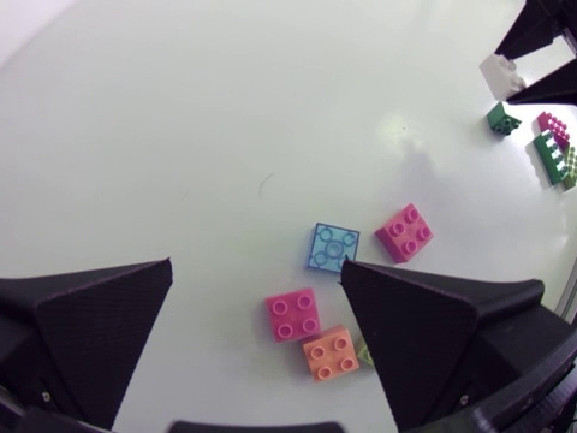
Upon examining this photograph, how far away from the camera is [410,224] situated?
0.185 meters

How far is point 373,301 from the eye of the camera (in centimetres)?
9.0

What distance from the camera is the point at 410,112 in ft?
0.748

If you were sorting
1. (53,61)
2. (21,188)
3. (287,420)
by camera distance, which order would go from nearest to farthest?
(287,420)
(21,188)
(53,61)

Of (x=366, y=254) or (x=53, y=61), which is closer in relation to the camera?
(x=366, y=254)

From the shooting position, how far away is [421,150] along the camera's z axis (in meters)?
0.219

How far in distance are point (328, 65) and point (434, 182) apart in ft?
0.487

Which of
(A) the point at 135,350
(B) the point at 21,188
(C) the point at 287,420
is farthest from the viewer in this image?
(B) the point at 21,188

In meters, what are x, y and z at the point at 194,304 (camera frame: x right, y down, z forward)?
(-0.068, 0.067, 0.187)

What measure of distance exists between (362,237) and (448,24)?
1.134 feet

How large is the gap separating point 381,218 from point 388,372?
5.57 inches

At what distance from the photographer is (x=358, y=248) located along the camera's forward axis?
199mm

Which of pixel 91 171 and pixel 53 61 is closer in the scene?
pixel 91 171

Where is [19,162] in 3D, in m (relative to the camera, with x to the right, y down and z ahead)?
(-0.329, -0.059, 0.209)

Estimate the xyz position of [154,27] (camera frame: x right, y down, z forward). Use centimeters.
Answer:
(-16.4, -24.1, 25.5)

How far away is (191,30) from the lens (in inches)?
9.87

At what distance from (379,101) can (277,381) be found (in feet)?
0.821

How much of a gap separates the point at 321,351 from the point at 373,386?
64 millimetres

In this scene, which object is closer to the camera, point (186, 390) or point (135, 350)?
point (135, 350)

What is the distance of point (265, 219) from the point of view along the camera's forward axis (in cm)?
20.2

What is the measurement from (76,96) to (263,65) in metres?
0.230

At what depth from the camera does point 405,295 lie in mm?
73

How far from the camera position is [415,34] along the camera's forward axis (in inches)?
10.16
